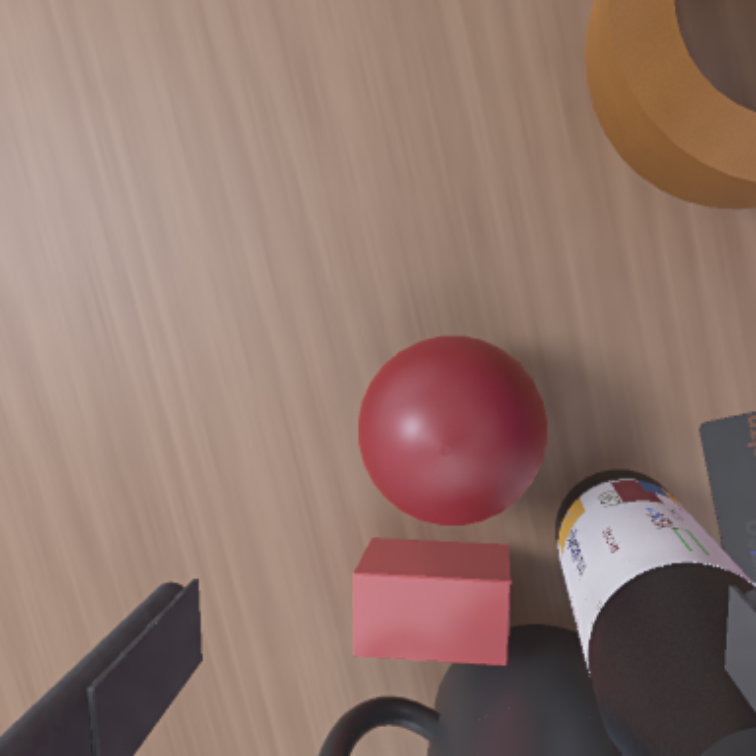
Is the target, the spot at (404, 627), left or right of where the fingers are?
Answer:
left
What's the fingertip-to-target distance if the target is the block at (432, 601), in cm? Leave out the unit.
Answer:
11.1
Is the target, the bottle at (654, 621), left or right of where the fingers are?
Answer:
right
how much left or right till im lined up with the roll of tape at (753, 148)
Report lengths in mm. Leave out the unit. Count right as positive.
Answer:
86
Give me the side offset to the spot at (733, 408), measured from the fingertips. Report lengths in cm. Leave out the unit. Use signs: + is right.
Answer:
10.4
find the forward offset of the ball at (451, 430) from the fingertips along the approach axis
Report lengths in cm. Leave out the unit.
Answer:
7.2
